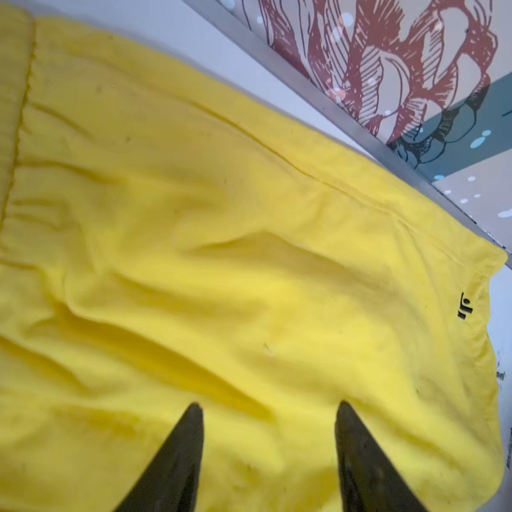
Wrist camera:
Q: Question for the scene: gripper goes 50 centimetres ahead in its facing direction — is the small dark logo still beyond it?
A: No
Q: Sideways move to line up with the small dark logo, please. (in cm)
A: Right 23.8 centimetres
